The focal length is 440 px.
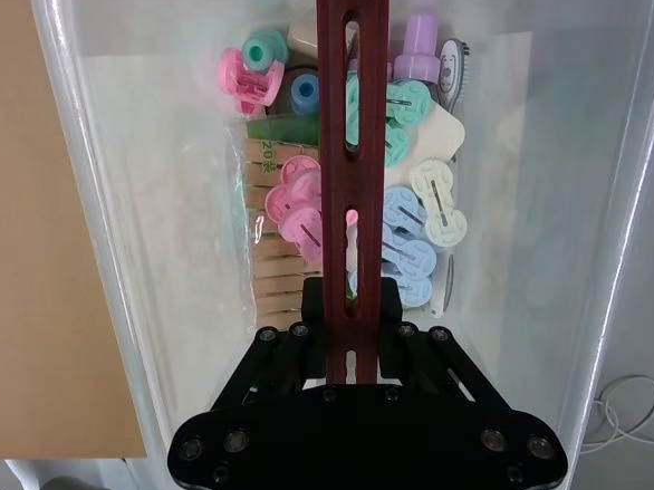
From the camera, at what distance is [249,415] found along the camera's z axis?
0.114m

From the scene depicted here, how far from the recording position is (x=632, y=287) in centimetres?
90.7

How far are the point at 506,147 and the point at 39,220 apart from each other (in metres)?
0.376

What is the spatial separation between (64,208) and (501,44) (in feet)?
1.160

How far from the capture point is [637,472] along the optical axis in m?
1.149

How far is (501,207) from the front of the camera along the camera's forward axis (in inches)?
12.27

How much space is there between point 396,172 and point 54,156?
0.274 m

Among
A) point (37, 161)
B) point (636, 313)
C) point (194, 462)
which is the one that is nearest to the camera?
point (194, 462)

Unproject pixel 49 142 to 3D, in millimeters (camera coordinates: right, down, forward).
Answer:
(-220, -81, 340)

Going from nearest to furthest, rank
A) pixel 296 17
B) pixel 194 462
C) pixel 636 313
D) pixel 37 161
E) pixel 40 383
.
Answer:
pixel 194 462
pixel 296 17
pixel 37 161
pixel 40 383
pixel 636 313

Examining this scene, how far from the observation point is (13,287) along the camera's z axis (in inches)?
15.60

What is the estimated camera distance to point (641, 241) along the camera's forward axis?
2.829 feet

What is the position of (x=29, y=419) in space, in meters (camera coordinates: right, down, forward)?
(-0.321, 0.188, 0.461)

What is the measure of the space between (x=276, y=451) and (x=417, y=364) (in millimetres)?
58

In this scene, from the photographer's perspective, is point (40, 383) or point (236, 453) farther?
point (40, 383)

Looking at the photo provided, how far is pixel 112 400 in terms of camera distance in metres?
0.447

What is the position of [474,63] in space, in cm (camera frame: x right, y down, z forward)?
(9.2, -11.3, 27.3)

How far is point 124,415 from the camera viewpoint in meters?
0.455

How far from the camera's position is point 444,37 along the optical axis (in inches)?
10.45

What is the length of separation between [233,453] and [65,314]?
1.237ft

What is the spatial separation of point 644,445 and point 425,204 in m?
1.209

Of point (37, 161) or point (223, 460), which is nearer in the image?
point (223, 460)

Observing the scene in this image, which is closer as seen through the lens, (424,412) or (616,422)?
(424,412)
